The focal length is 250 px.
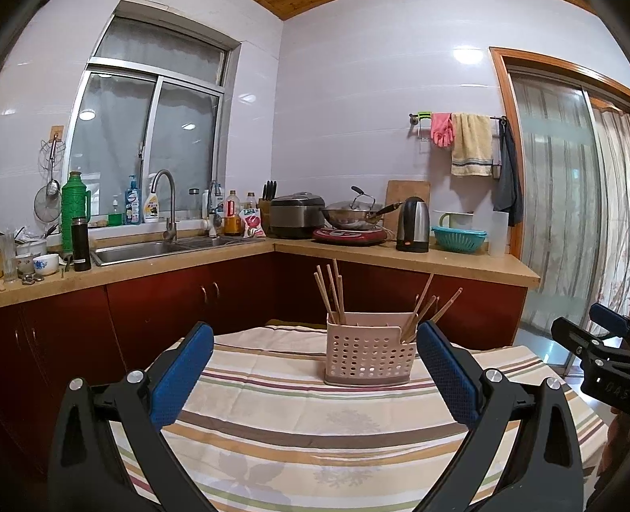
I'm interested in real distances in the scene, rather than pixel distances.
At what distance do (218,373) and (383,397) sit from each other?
35.1cm

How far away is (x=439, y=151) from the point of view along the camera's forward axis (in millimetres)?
1177

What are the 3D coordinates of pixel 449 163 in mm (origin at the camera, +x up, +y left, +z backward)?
(515, -749, -1156)

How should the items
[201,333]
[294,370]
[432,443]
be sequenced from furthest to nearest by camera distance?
[294,370], [432,443], [201,333]

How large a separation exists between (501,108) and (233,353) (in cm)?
168.7

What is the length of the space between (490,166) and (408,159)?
489 millimetres

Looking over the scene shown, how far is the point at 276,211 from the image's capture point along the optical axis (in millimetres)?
1288

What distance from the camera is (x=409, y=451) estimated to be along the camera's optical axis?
0.901ft

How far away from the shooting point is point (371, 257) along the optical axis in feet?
2.96

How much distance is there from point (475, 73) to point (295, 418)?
1785 millimetres

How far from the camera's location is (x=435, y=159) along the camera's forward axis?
3.936 feet

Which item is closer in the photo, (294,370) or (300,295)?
(294,370)

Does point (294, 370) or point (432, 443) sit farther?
point (294, 370)

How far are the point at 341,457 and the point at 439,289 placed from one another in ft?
2.18

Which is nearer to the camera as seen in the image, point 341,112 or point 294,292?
point 294,292

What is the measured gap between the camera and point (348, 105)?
1.43m

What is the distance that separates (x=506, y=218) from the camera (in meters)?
0.86

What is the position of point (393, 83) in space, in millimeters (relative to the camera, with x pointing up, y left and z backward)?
(1104, -496, -1233)

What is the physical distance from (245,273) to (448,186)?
1.15 metres

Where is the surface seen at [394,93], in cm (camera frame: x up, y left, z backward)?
(102.3, -49.8, -124.4)

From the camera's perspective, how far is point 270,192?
1.47m

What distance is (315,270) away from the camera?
1.06 meters

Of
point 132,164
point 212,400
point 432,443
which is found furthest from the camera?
point 132,164
